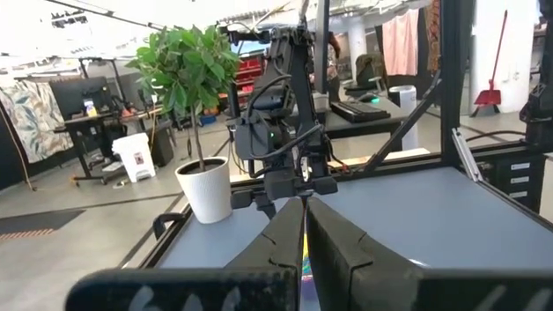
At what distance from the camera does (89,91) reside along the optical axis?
3.90m

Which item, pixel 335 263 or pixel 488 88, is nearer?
pixel 335 263

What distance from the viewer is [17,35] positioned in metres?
4.24

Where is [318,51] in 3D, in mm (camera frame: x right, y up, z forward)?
(153, 381, 1048)

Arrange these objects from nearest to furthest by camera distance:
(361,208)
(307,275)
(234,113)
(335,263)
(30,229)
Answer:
(335,263)
(307,275)
(361,208)
(234,113)
(30,229)

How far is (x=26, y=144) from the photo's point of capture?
14.667ft

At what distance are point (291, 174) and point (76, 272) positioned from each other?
2.41 metres

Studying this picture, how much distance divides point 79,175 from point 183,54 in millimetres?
4751

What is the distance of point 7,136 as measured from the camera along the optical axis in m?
4.32

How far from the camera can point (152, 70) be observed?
56.6 cm

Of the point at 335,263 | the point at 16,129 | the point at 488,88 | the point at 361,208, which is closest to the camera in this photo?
the point at 335,263

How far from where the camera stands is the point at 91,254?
2335 mm

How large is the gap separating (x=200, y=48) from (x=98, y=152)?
4730mm

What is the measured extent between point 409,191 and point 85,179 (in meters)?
4.73

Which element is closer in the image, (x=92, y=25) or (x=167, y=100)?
(x=167, y=100)

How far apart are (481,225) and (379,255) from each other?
1.925ft

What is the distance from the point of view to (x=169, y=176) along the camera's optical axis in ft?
12.76

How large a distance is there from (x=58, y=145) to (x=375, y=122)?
18.283 ft

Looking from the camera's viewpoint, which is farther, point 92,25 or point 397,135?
point 92,25

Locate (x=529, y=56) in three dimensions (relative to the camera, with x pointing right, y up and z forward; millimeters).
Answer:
(3103, 1209, 3458)

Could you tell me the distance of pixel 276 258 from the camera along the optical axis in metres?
0.06

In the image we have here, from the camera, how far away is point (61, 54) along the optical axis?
14.576 ft

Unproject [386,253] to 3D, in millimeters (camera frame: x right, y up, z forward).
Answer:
(25, -22, 63)
